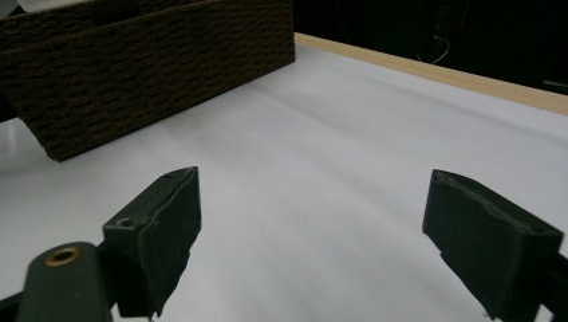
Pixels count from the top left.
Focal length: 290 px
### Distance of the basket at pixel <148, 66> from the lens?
I'd estimate 35.8 centimetres.

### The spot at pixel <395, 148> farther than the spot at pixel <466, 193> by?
Estimated 22.4 centimetres.

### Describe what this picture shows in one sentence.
Two dark gripper jaws are held open over a mostly empty white surface, with a dark brown woven basket at the upper left and a light wood-coloured edge along the far side.

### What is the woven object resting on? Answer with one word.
Table

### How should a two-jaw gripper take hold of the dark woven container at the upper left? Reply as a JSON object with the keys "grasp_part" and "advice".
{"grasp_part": "rim of the side wall", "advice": "Pinch the top edge with one jaw inside and one outside, then lift gently so that any contents don't spill."}

